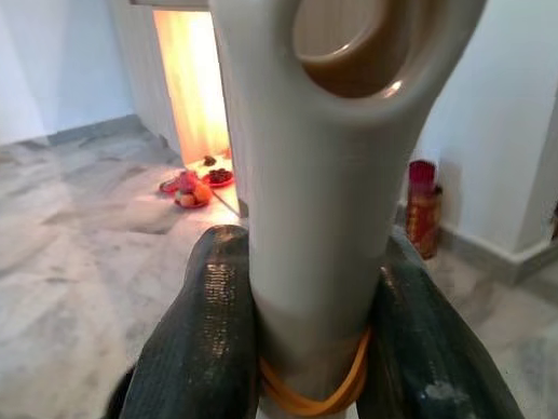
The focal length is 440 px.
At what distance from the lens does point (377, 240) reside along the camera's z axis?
0.06 m

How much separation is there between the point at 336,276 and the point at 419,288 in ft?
0.05

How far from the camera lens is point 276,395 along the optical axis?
7.2 centimetres

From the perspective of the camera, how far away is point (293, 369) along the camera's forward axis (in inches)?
2.76

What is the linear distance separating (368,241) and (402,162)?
1.2 cm

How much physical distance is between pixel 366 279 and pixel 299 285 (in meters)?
0.01

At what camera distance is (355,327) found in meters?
0.07

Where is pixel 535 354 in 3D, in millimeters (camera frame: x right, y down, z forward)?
(588, 333, 1012)

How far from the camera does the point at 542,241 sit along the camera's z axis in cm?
121.1

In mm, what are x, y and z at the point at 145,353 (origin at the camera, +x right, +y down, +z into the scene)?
(-19, 20, 61)

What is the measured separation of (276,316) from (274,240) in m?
0.01

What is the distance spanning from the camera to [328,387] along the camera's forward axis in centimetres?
7.2

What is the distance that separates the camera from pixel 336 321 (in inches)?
2.58

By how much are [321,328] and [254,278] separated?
1.3cm

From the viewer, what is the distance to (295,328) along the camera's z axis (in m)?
0.07

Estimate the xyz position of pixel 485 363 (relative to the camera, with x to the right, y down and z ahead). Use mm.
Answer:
(29, 21, 61)

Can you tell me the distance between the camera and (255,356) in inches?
2.51
